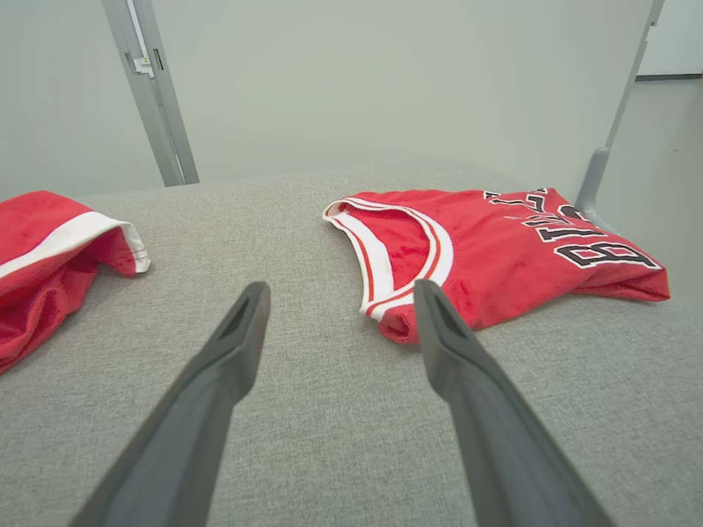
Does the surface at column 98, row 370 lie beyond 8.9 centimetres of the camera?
Yes.

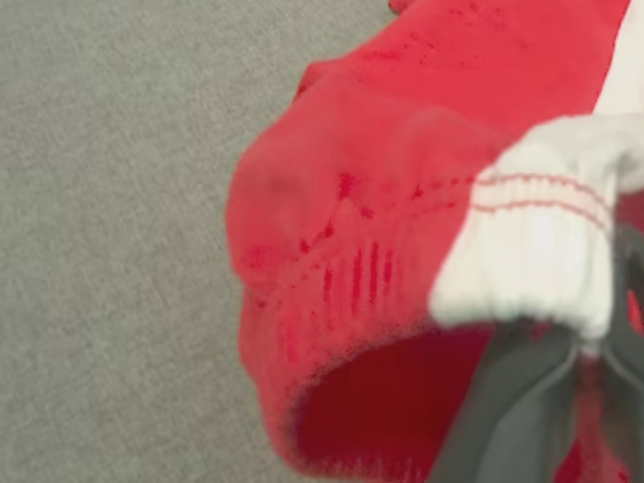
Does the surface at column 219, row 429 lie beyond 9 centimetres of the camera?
Yes.

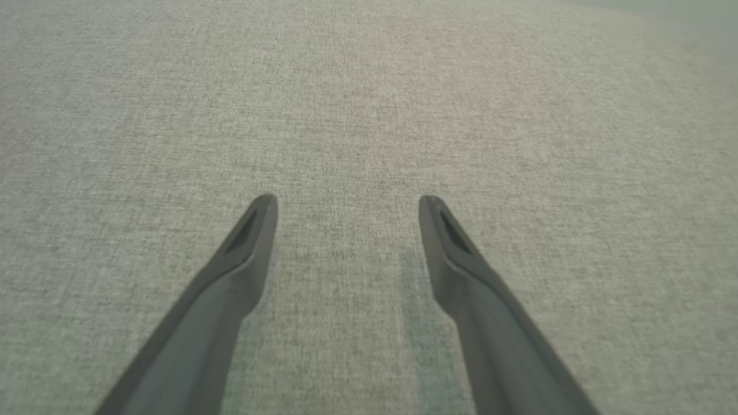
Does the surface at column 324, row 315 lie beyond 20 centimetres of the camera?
No.

